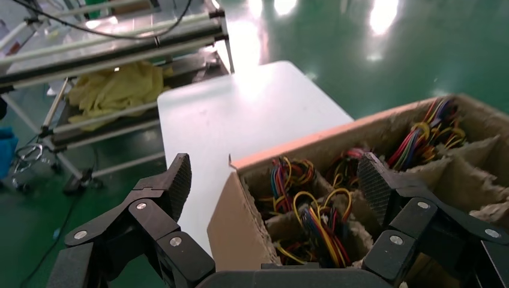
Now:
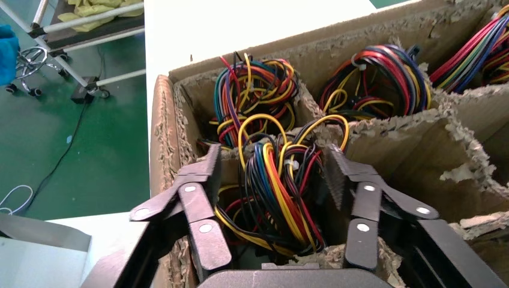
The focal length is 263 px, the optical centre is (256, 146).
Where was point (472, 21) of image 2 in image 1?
[402, 131]
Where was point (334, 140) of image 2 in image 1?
[343, 203]
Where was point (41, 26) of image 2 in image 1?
[50, 127]
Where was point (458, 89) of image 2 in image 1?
[403, 169]
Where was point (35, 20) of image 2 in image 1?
[45, 123]
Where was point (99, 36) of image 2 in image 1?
[102, 134]
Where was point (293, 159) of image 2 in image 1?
[324, 215]
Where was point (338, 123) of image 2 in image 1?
[344, 193]
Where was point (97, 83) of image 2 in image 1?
[92, 175]
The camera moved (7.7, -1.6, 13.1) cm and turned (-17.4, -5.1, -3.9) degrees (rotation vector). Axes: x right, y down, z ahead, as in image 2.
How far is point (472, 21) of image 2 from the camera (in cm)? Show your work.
Match in image 1: (402, 131)
Lens distortion: small
Without the rotation = (402, 131) rotated by (17.4, 5.1, 3.9) degrees = (449, 56)
Disparity in y = 56 − 21 = 35 px
Pixels from centre = 56 − 146 = -90 px
Depth = (focal length × move down − pixels from centre × move ahead) ÷ disparity = (263 × (-1.6) − (-90) × 13.1) ÷ 35 = (-420.8 − (-1179)) ÷ 35 = 758.2 ÷ 35 = 21.7 cm
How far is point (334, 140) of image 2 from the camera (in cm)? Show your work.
Match in image 1: (343, 203)
Lens distortion: small
Without the rotation = (343, 203) rotated by (17.4, 5.1, 3.9) degrees = (366, 129)
Disparity in x = 366 − 334 = 32 px
Pixels from centre = 366 − 256 = 110 px
Depth = (focal length × move right − pixels from centre × move ahead) ÷ disparity = (263 × 7.7 − 110 × 13.1) ÷ 32 = (2025.1 − 1441) ÷ 32 = 584.1 ÷ 32 = 18.3 cm
